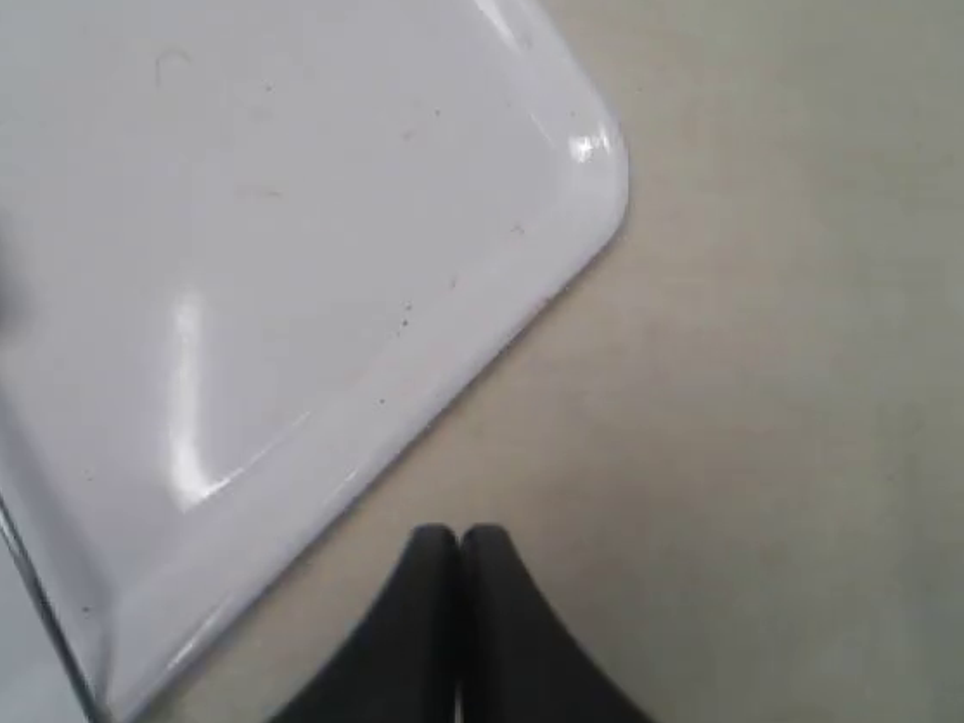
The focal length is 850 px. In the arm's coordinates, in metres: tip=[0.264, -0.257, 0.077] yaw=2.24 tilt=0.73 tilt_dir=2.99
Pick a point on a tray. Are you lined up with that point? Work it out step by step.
Tray: at (333, 243)
Spot straight below the gripper: (261, 538)
Gap right in the picture ≈ 0.018 m
Gap up in the picture ≈ 0.069 m
Picture right, in the arm's axes = (cos(yaw), sin(yaw)) = (cos(2.24), sin(2.24)) = (-0.620, 0.784)
Picture up, in the arm's axes = (-sin(yaw), cos(yaw)) = (-0.784, -0.620)
Move = gap right × picture right + gap up × picture up = 0.018 × (-0.620, 0.784) + 0.069 × (-0.784, -0.620) = (-0.065, -0.029) m
Target = tip + move = (0.264, -0.257) + (-0.065, -0.029) = (0.199, -0.286) m
Length of the move = √((-0.065)² + (-0.029)²) = 0.071 m
Lined up (within 0.02 m)? 0.071 ≥ 0.02, so no
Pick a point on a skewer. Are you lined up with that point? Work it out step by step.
Skewer: at (25, 554)
Spot straight below the gripper: (261, 538)
Gap right in the picture ≈ -0.045 m
Gap up in the picture ≈ 0.000 m
Picture right, in the arm's axes = (cos(yaw), sin(yaw)) = (cos(2.24), sin(2.24)) = (-0.620, 0.784)
Picture up, in the arm's axes = (-sin(yaw), cos(yaw)) = (-0.784, -0.620)
Move = gap right × picture right + gap up × picture up = -0.045 × (-0.620, 0.784) + 0.000 × (-0.784, -0.620) = (0.028, -0.035) m
Target = tip + move = (0.264, -0.257) + (0.028, -0.035) = (0.292, -0.292) m
Length of the move = √(0.028² + (-0.035)²) = 0.045 m
Lined up (within 0.02 m)? 0.045 ≥ 0.02, so no
